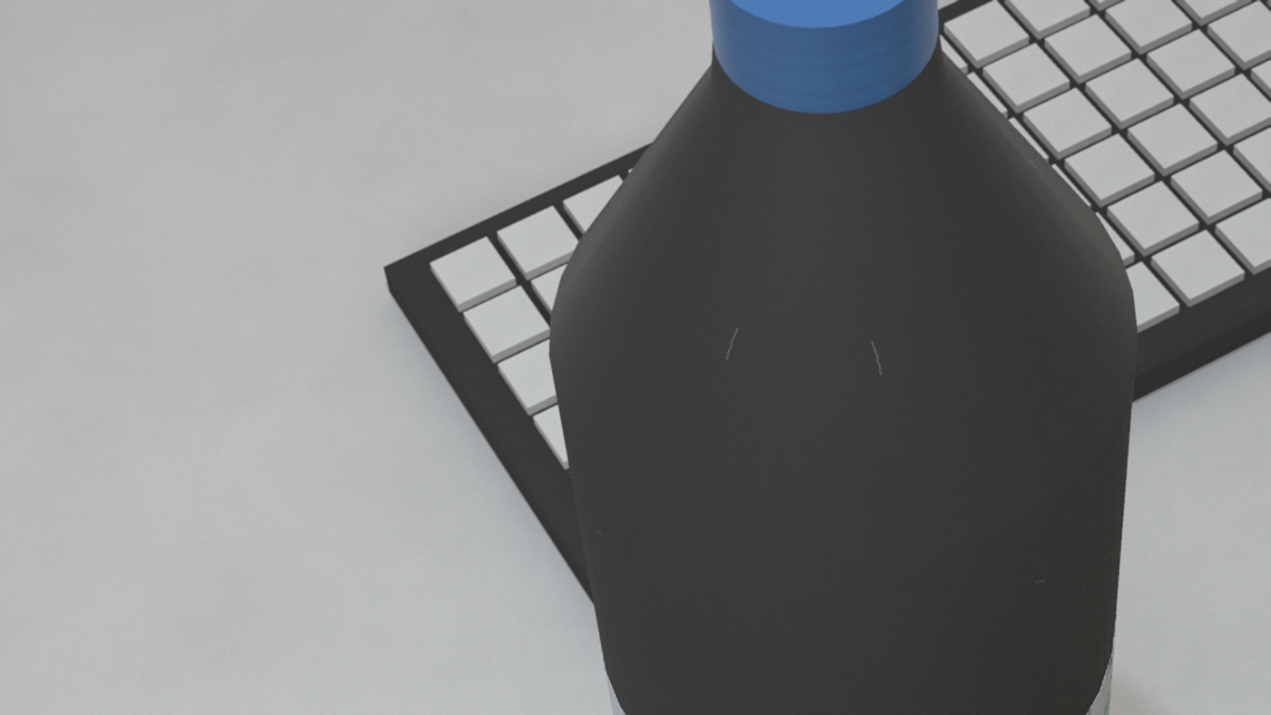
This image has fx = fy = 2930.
Operator: Give me the depth of the surface at (209, 67). I need it in cm.
Robot: 81.1 cm.
Operator: In this picture, how far from the camera is the surface at (259, 140) (cm)?
Robot: 79.3 cm.
Operator: Let me know the depth of the surface at (555, 259). I need it in cm.
Robot: 73.5 cm.
Operator: The surface at (1010, 7) is how far from the camera (cm)?
Robot: 77.8 cm.
